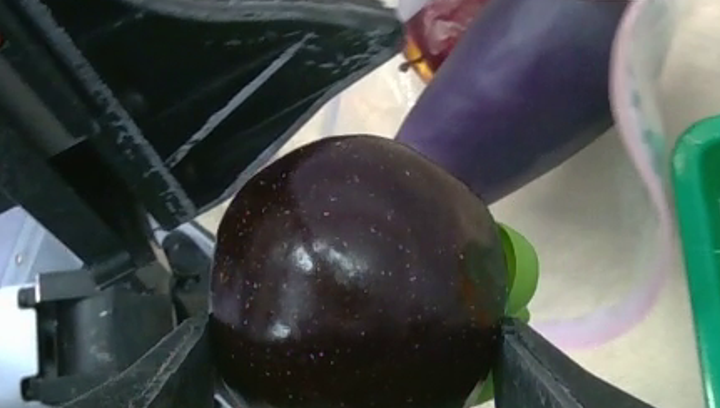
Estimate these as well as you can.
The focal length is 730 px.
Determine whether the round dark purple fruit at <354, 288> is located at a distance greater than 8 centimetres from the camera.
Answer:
Yes
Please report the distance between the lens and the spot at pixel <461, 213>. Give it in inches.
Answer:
It's about 5.4 inches away.
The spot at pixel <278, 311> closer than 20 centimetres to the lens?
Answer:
Yes
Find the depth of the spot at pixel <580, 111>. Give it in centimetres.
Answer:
Looks like 30.4 centimetres.
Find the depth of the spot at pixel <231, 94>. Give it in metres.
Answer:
Depth: 0.185 metres.
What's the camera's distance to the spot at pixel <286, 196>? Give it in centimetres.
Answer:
About 13.2 centimetres.
